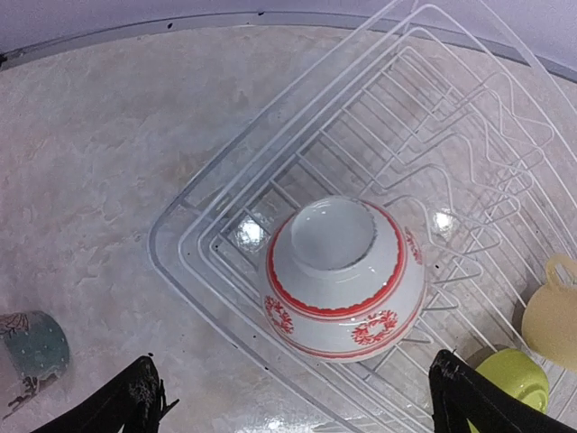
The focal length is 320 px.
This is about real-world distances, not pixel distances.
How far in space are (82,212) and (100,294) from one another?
80 millimetres

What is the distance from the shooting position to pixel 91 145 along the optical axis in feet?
0.87

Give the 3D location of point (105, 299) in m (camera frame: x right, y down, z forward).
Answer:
(-0.169, 0.075, 0.254)

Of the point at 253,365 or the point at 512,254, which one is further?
the point at 512,254

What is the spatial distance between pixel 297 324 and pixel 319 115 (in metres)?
0.19

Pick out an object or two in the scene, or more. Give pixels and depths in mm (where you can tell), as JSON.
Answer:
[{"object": "square white wire dish rack", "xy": [155, 248]}, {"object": "small upturned red-and-white bowl", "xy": [343, 275], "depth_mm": 160}]

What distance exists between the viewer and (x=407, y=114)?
29.2 cm

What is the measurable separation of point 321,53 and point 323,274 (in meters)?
0.23

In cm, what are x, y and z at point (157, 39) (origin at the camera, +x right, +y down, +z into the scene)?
(-14.0, -18.8, 28.1)

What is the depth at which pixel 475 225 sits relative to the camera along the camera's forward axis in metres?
0.29

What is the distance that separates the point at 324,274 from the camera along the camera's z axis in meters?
0.16

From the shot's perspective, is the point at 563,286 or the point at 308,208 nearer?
the point at 308,208

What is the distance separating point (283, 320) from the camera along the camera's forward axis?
0.18 meters

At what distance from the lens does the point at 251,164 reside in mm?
276

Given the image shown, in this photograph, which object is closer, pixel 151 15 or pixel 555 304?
pixel 555 304

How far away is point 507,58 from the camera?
1.037 ft

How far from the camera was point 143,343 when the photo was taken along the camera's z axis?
253mm

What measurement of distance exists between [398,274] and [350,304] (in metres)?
0.03
